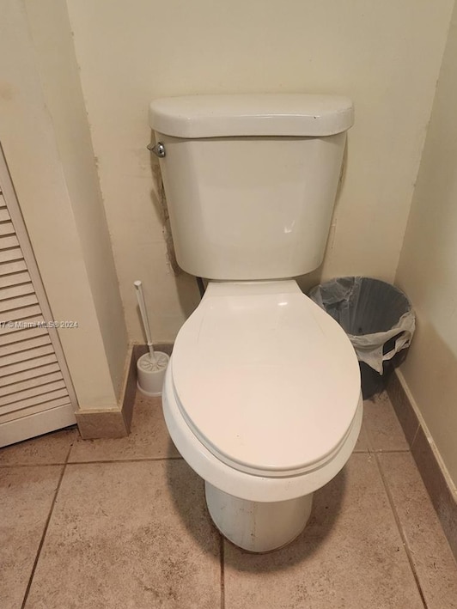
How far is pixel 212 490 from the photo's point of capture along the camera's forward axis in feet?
3.15

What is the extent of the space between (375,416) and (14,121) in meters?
1.14

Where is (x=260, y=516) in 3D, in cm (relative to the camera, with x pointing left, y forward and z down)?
(-7, 88, 43)

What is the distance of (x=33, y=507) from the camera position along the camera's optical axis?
1072 mm

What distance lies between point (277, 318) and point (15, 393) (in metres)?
0.69

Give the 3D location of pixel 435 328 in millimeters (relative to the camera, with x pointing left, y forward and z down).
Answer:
(-505, 1066, 60)

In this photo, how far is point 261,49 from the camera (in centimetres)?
99

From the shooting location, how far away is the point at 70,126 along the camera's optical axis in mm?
940

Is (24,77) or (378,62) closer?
(24,77)

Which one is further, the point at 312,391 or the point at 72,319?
the point at 72,319

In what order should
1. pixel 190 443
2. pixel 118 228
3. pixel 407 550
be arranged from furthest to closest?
1. pixel 118 228
2. pixel 407 550
3. pixel 190 443

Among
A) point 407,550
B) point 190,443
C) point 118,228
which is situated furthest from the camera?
point 118,228

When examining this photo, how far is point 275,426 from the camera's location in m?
0.71

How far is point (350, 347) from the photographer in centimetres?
88

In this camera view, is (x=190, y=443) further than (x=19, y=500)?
No

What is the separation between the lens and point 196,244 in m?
1.04

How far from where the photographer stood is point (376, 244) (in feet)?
4.09

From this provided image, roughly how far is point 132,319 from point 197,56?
2.43ft

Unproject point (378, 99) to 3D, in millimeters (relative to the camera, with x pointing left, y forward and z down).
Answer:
(-350, 1045, -477)

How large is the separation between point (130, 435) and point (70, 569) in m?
0.37

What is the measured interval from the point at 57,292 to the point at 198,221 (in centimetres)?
35

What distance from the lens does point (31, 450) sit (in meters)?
1.21

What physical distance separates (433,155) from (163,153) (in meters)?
0.64
